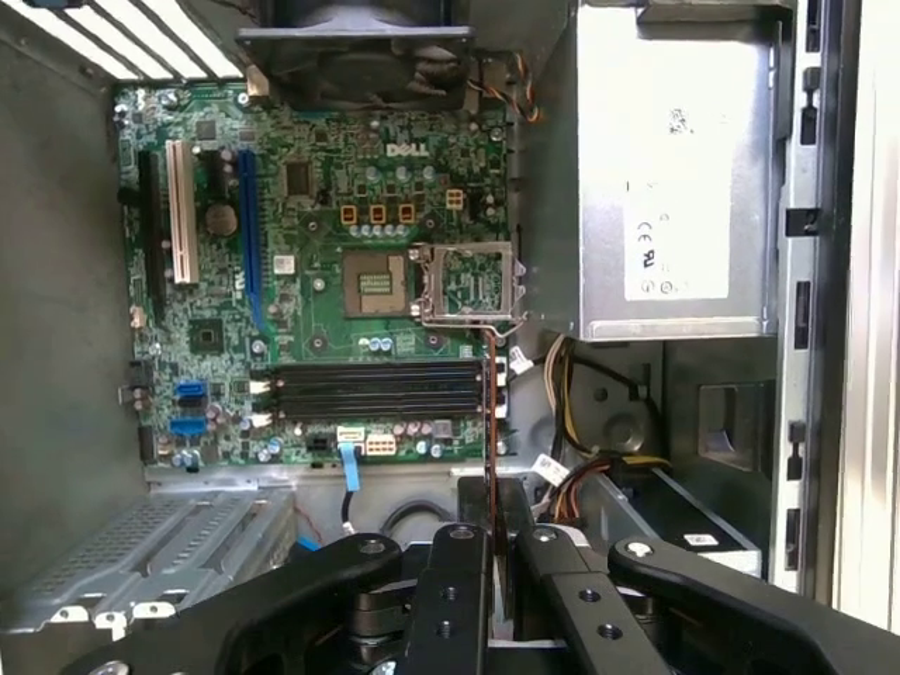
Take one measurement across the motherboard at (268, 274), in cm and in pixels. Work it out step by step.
Real size ≈ 24.8 cm
Edge pixels: (128, 280), (518, 265)
Size in the image = √((518 - 128)² + (280 - 265)²) = 390 px
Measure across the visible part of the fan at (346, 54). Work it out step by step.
Real size ≈ 9.0 cm
Edge pixels: (248, 54), (468, 54)
Size in the image = 468 - 248 = 220 px
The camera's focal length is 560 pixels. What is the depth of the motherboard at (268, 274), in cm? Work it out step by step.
Distance from the camera = focal length × real size / size in the image = 560 × 24.8 / 390 = 35.6 cm
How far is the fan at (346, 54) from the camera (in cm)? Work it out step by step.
Distance from the camera = focal length × real size / size in the image = 560 × 9.0 / 220 = 22.9 cm
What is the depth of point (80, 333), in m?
0.311
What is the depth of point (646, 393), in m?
0.380
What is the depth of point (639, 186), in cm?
21.8
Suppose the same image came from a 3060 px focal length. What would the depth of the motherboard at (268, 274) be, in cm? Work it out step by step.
Distance from the camera = focal length × real size / size in the image = 3060 × 24.8 / 390 = 194.6 cm
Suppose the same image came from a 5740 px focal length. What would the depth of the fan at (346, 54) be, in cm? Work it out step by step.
Distance from the camera = focal length × real size / size in the image = 5740 × 9.0 / 220 = 234.8 cm
